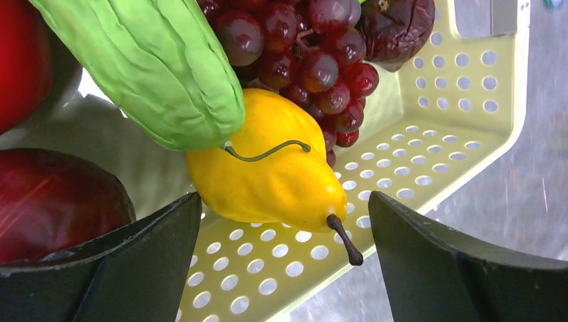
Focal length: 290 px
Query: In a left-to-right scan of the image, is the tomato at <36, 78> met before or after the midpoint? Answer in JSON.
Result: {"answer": "before"}
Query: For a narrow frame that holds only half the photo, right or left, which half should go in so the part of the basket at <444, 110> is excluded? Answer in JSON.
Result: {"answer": "left"}
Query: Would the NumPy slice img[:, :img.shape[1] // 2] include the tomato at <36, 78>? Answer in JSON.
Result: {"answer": "yes"}
